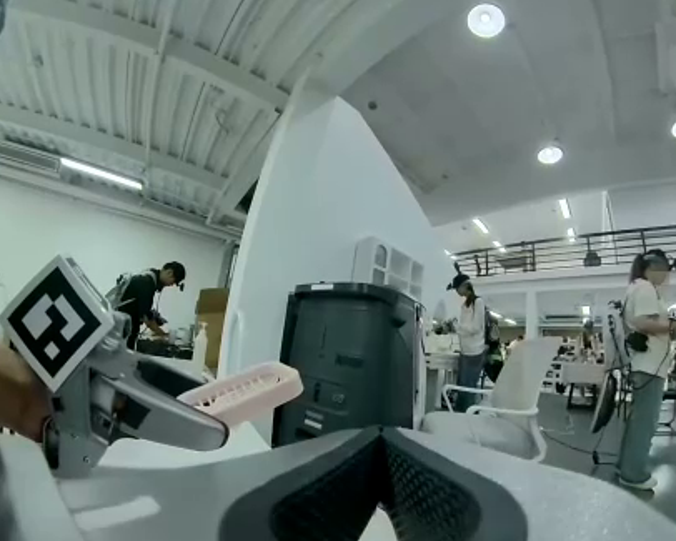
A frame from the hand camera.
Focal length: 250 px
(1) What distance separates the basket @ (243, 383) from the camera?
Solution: about 0.25 metres
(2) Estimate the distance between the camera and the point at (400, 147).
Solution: about 5.58 metres
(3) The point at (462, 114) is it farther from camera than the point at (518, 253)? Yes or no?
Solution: no
